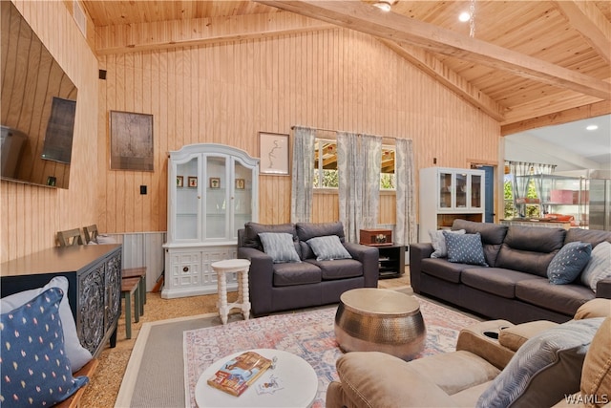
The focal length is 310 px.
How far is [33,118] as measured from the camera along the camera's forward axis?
6.10 feet

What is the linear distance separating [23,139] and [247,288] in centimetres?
207

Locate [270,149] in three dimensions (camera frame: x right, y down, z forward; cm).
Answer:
(-52, -82, 462)

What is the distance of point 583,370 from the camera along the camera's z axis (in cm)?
73

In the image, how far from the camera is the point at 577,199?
6223 mm

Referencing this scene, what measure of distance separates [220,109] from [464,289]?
3827 millimetres

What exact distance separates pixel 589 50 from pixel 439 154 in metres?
2.46

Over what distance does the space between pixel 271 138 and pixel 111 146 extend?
2.09 m

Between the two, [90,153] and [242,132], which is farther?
[242,132]

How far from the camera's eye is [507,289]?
2.84 m

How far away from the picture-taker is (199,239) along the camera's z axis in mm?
3906

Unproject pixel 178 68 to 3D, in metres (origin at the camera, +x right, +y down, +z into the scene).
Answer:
(-1.71, -1.82, 4.14)

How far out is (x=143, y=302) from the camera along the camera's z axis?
3.33m

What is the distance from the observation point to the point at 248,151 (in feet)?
14.8

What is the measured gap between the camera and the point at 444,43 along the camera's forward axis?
314 centimetres

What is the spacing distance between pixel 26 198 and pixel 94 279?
72 centimetres

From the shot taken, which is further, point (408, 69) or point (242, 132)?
point (408, 69)

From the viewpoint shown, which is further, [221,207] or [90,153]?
[221,207]

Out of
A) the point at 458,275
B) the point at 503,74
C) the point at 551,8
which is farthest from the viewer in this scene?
the point at 503,74

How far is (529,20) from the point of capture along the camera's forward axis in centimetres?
420

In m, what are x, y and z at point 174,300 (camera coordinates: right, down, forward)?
(-1.56, 1.15, 3.67)

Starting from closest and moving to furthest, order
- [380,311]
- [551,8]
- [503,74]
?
1. [380,311]
2. [551,8]
3. [503,74]

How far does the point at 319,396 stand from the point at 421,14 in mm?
5024
